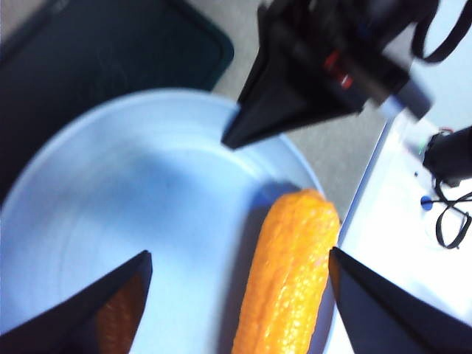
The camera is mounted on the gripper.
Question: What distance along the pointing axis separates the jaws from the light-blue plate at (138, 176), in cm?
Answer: ~10.3 cm

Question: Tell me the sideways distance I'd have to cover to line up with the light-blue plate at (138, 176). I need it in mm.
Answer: 69 mm to the left

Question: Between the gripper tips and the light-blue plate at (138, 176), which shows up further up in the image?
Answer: the light-blue plate at (138, 176)

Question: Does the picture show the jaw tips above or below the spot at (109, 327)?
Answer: above

